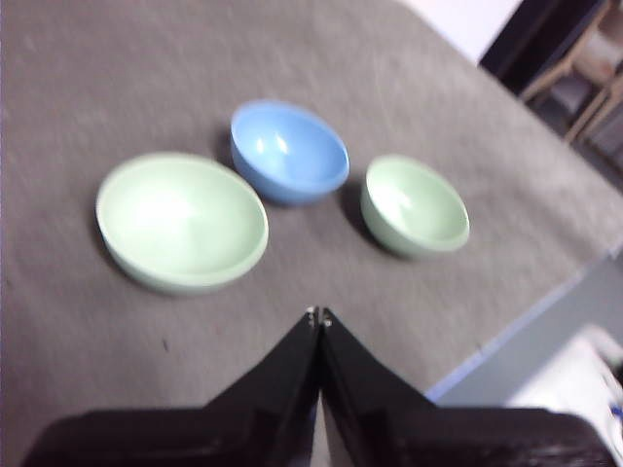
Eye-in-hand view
The estimated width of the green bowl at (182, 222) is 13.7 cm.
Out of the green bowl at (182, 222) and the blue bowl at (289, 150), the one further from the camera is the blue bowl.
